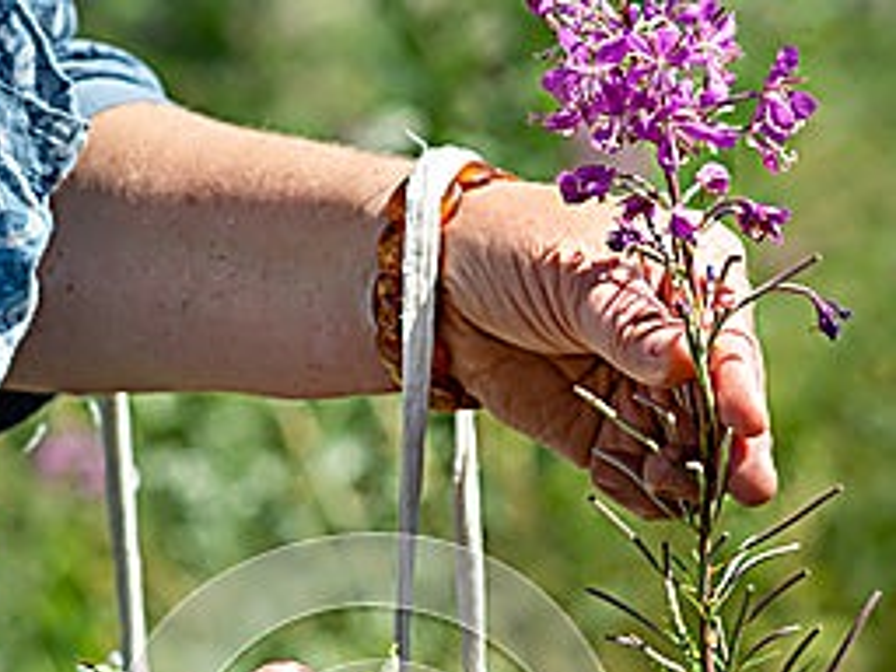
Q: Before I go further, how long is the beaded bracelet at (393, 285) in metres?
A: Somewhere around 0.09 m.
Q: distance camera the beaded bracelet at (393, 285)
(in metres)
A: The camera is 1.39 m from the beaded bracelet at (393, 285).
